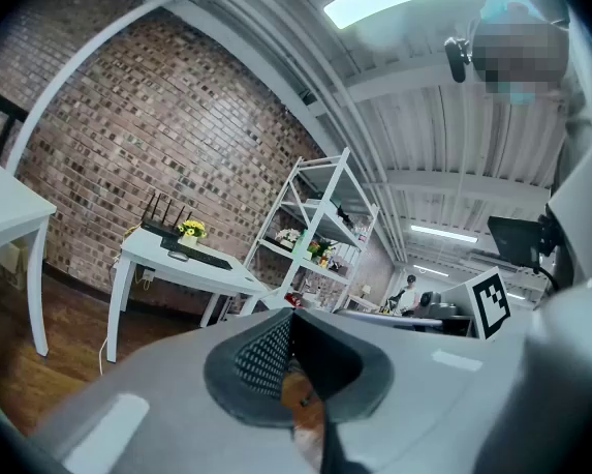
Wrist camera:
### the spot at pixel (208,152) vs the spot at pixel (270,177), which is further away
spot at pixel (270,177)

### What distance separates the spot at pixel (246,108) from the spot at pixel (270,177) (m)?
0.69

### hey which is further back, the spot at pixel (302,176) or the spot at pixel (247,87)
spot at pixel (302,176)

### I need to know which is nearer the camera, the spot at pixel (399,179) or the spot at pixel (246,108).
spot at pixel (246,108)

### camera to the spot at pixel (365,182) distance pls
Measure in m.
2.61

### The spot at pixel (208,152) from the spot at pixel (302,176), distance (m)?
0.98

